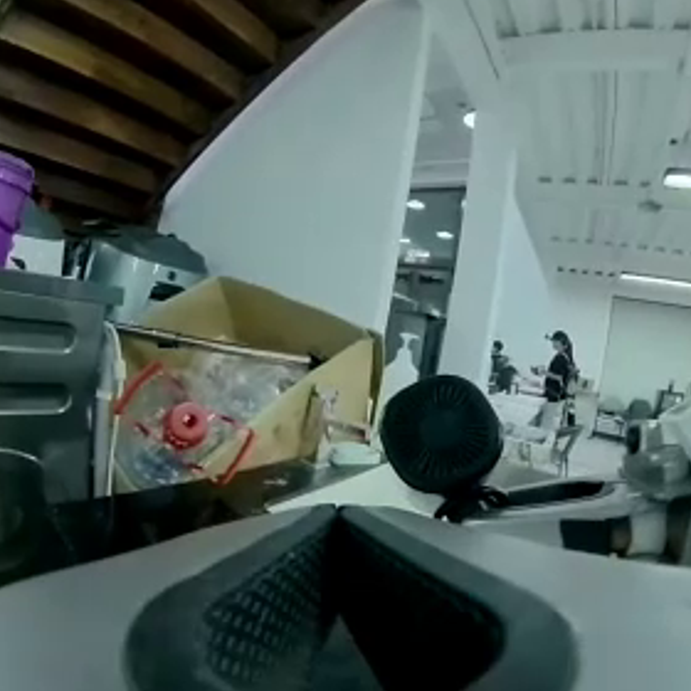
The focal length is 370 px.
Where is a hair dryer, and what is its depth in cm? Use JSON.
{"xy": [442, 438], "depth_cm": 20.7}
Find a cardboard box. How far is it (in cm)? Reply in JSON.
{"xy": [220, 396], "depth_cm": 69.8}
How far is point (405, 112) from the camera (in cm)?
142.0
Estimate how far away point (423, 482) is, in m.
0.20
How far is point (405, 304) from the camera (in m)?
1.74
